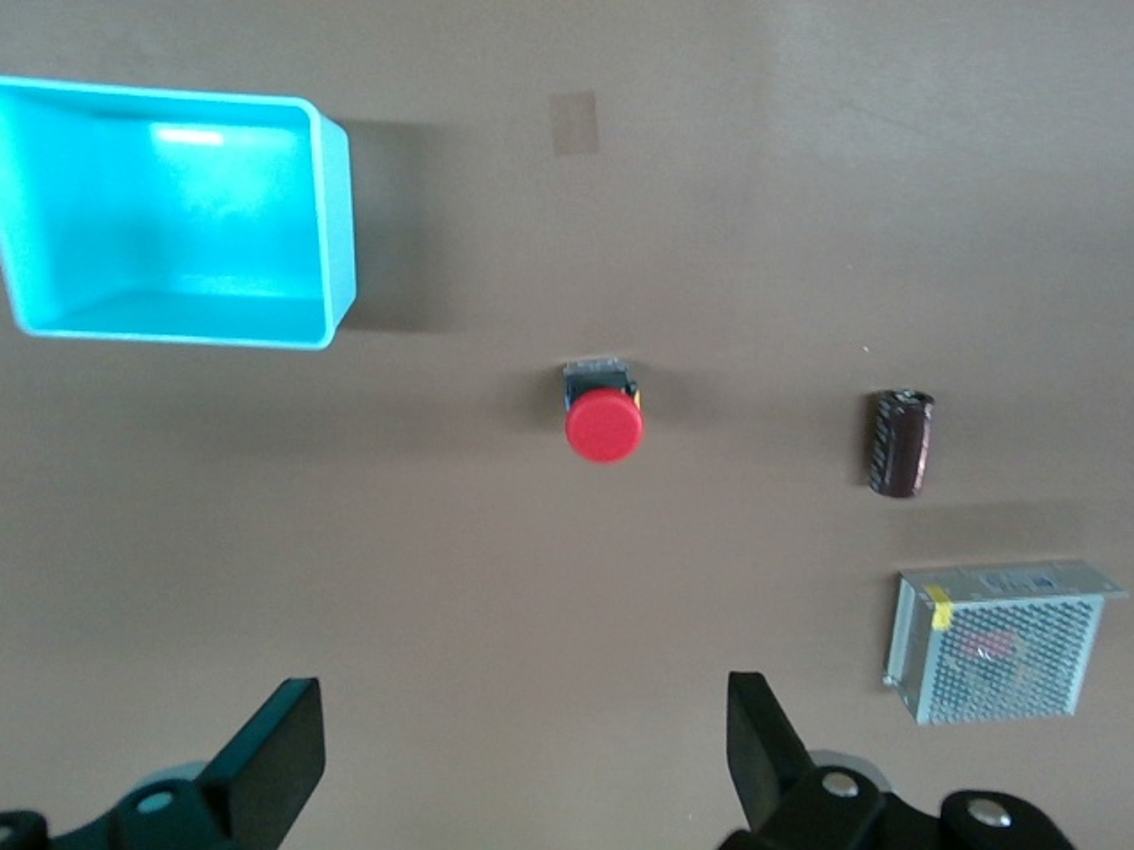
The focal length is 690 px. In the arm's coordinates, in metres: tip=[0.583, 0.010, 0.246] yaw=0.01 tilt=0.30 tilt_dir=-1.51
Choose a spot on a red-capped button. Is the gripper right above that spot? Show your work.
Red-capped button: pixel (605, 422)
Where the gripper would land: (546, 373)
Gap right in the picture ≈ 0.029 m
Gap up in the picture ≈ -0.003 m
Picture right, in the arm's axes = (cos(yaw), sin(yaw)) = (cos(0.01), sin(0.01)) = (1.000, 0.010)
Picture up, in the arm's axes = (-sin(yaw), cos(yaw)) = (-0.010, 1.000)
Move = gap right * picture right + gap up * picture up = 0.029 * (1.000, 0.010) + (-0.003) * (-0.010, 1.000) = (0.029, -0.003) m
Target = tip + move = (0.583, 0.010) + (0.029, -0.003) = (0.612, 0.007) m
Distance to move = sqrt(0.029^2 + (-0.003)^2) = 0.029 m
Lined up (within 0.02 m)? 0.029 >= 0.02, so no
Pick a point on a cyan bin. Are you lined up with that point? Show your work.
Cyan bin: pixel (178, 224)
Where the gripper would land: (546, 373)
Gap right in the picture ≈ -0.197 m
Gap up in the picture ≈ 0.088 m
Picture right, in the arm's axes = (cos(yaw), sin(yaw)) = (cos(0.01), sin(0.01)) = (1.000, 0.010)
Picture up, in the arm's axes = (-sin(yaw), cos(yaw)) = (-0.010, 1.000)
Move = gap right * picture right + gap up * picture up = -0.197 * (1.000, 0.010) + 0.088 * (-0.010, 1.000) = (-0.198, 0.086) m
Target = tip + move = (0.583, 0.010) + (-0.198, 0.086) = (0.385, 0.096) m
Distance to move = sqrt((-0.198)^2 + 0.086^2) = 0.216 m
Lined up (within 0.02 m)? 0.216 >= 0.02, so no
